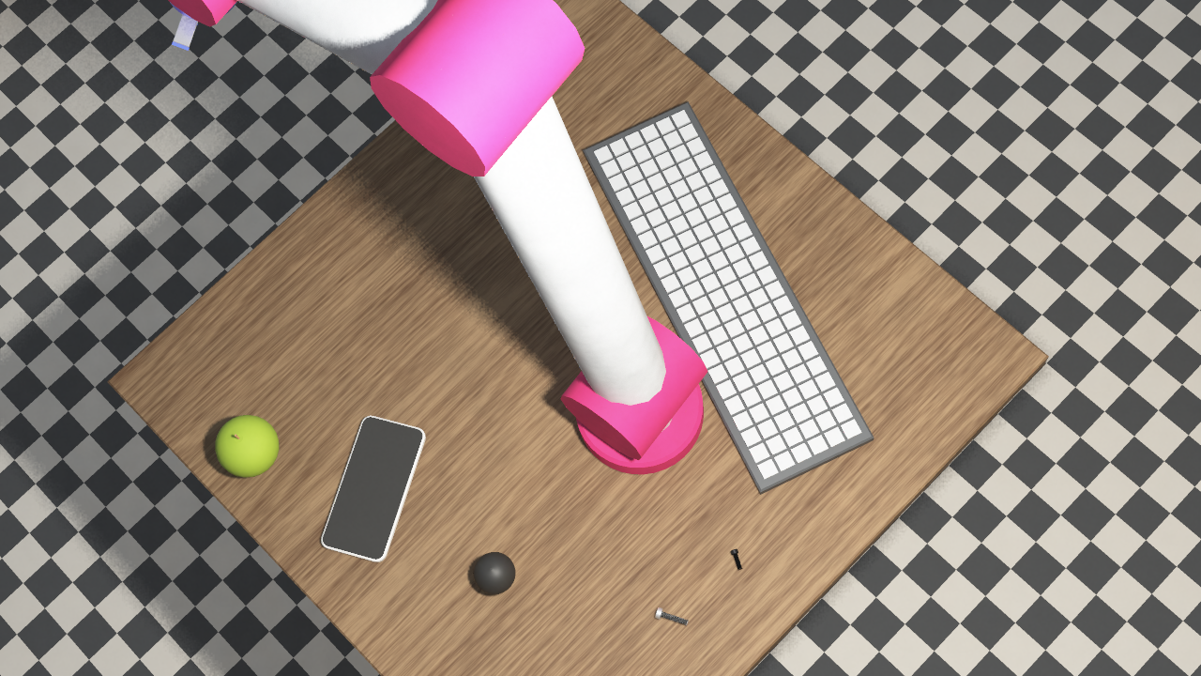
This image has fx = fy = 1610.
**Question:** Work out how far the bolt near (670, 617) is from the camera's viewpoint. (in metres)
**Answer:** 1.61

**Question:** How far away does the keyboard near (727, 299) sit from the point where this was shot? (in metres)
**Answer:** 1.71

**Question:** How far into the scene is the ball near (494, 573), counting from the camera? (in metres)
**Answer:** 1.60

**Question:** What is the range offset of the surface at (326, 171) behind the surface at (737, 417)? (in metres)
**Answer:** 1.00

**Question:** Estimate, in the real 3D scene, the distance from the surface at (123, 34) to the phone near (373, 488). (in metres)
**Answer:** 1.43

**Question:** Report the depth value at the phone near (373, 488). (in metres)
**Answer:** 1.68

